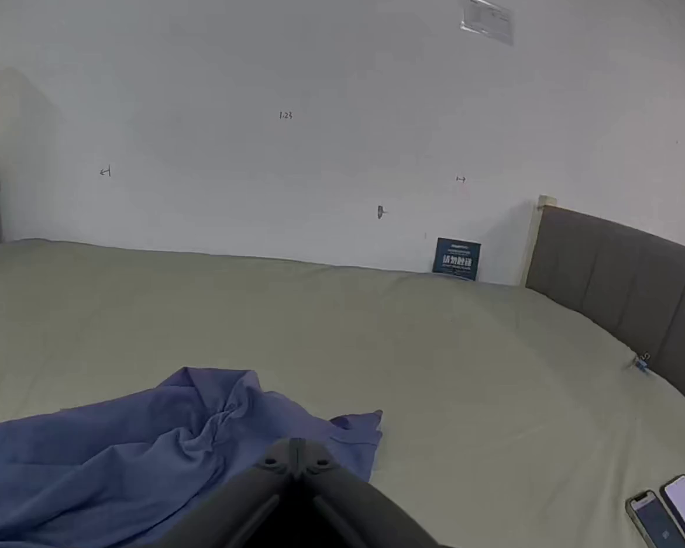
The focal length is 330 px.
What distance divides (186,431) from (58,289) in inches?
23.78

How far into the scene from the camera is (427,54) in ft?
3.143

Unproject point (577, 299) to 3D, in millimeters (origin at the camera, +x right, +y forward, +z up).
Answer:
(696, 833, -63)

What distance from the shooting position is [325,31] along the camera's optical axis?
2.973 feet

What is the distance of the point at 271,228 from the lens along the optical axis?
42.33 inches

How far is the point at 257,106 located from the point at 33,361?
93.4cm

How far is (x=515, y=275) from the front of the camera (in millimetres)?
1217

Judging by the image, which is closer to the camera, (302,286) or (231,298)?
(231,298)

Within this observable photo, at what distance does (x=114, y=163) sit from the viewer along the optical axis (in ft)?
3.093

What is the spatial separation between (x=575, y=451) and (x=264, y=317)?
56.5 cm

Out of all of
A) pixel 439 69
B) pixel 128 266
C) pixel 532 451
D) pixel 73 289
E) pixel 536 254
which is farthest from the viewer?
pixel 536 254

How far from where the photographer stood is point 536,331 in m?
0.690

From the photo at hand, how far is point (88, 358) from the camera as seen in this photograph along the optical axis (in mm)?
377

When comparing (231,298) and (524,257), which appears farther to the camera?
(524,257)

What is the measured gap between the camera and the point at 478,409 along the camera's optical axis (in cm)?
42.2

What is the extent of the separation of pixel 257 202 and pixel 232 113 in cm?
30.8

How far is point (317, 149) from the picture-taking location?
1.020 m

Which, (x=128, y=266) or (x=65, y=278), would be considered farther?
(x=128, y=266)

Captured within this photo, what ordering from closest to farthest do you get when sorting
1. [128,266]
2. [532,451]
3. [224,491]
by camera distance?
[224,491]
[532,451]
[128,266]

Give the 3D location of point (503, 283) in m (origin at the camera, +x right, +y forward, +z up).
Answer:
(0.634, 1.220, -0.031)

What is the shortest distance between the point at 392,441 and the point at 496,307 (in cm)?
61.1

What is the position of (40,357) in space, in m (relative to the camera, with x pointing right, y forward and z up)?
(-0.446, 0.343, -0.119)

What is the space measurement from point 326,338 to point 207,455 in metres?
0.342
